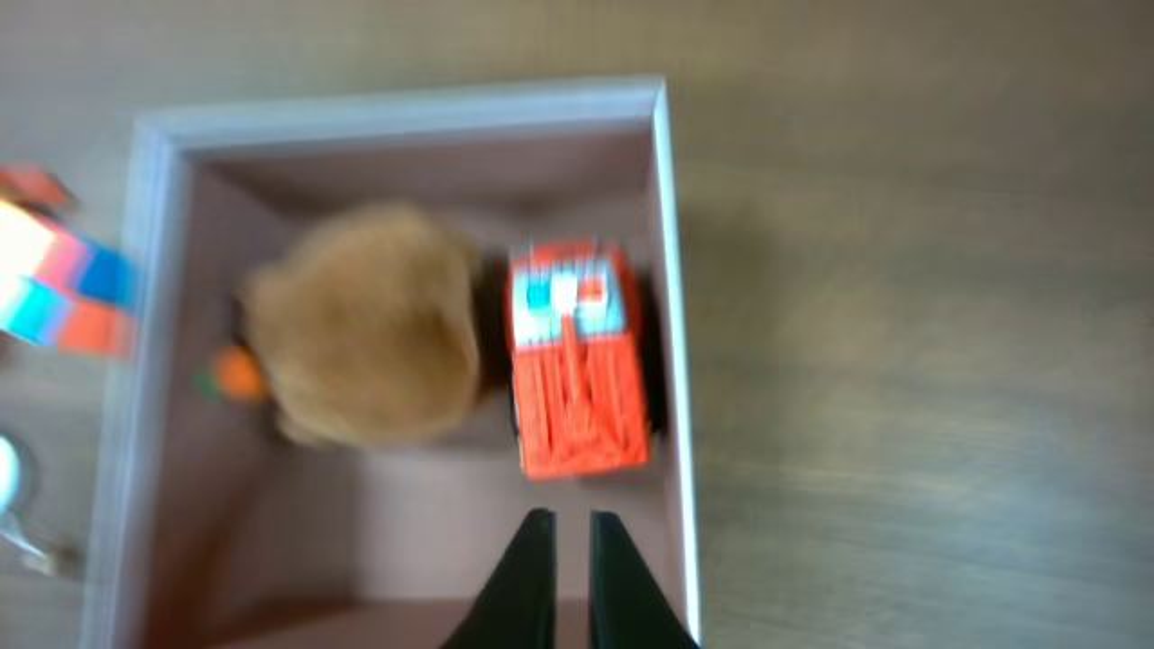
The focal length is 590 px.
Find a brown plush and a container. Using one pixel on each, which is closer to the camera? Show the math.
Brown plush: pixel (357, 309), depth ≈ 21.2 cm
Container: pixel (274, 547), depth ≈ 27.5 cm
Comparison: 21.2 < 27.5
Answer: brown plush
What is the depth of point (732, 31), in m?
0.308
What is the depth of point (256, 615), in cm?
26.2
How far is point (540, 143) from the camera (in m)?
0.227
